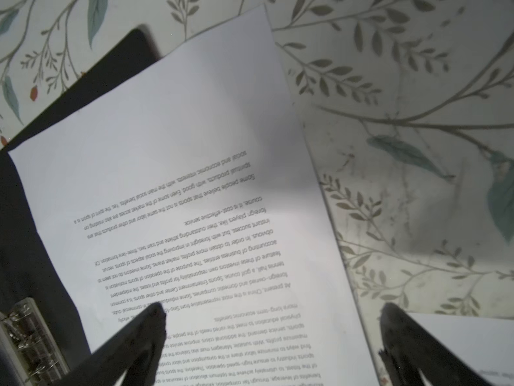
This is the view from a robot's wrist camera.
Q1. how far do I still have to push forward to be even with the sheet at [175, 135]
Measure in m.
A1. 0.073 m

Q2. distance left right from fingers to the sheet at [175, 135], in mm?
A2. Left by 59 mm

